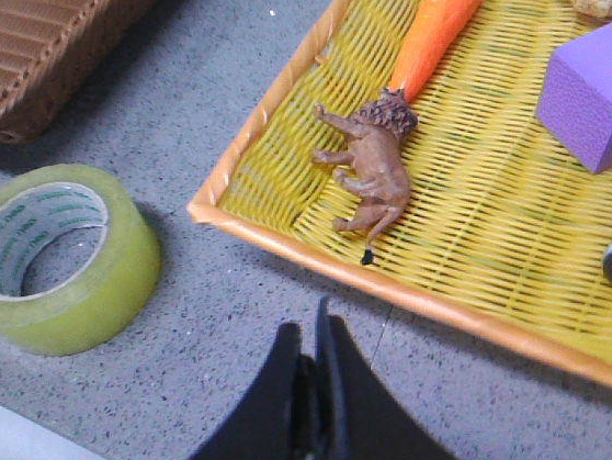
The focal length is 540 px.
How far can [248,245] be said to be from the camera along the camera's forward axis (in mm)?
359

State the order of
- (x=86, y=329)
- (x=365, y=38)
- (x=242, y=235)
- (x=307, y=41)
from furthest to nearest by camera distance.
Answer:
(x=365, y=38) → (x=307, y=41) → (x=86, y=329) → (x=242, y=235)

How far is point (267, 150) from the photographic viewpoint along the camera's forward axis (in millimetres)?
332

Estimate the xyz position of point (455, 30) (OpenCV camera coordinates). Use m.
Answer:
(0.113, -0.150, 0.406)

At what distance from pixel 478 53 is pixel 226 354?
0.294 metres

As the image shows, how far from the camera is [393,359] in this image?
12.08 inches

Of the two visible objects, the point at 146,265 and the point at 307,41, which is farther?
the point at 307,41

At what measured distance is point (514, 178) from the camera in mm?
354

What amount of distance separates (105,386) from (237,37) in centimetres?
30.9

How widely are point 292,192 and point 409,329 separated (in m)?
0.111

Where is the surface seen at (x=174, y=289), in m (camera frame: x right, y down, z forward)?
(-0.084, 0.038, 0.347)

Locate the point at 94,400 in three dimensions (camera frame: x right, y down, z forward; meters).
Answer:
(-0.121, 0.097, 0.314)

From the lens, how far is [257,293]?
338 millimetres

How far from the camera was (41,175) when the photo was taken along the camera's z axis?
347 millimetres

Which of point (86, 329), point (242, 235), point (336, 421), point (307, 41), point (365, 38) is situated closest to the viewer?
point (336, 421)

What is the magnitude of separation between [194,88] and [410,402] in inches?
11.72

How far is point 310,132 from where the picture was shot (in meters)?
0.358

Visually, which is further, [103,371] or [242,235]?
[103,371]

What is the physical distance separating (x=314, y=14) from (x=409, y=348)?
314mm

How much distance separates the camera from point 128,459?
0.966 feet

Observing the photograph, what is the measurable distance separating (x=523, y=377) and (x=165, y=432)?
7.71 inches

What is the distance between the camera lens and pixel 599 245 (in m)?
0.324

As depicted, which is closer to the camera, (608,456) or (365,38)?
(608,456)
